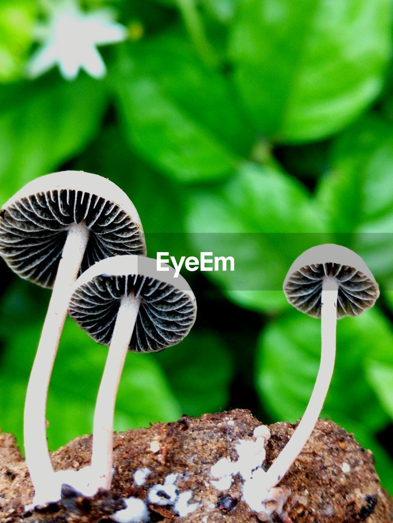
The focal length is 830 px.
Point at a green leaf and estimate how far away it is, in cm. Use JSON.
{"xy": [256, 231], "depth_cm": 26.3}
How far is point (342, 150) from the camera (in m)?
0.294
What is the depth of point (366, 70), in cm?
27.4
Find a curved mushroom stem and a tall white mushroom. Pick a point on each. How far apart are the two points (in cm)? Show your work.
Curved mushroom stem: pixel (46, 363), depth: about 15.8 cm
Tall white mushroom: pixel (330, 302), depth: about 16.2 cm
Gap in the image plane: about 5.6 cm
Depth gap = 16.2 - 15.8 = 0.4 cm
Total distance = sqrt(gap in the image plane^2 + depth gap^2) = sqrt(5.6^2 + 0.4^2) = 5.6 cm
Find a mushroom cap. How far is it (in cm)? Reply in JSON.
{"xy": [154, 306], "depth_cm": 16.6}
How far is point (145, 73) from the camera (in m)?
0.276
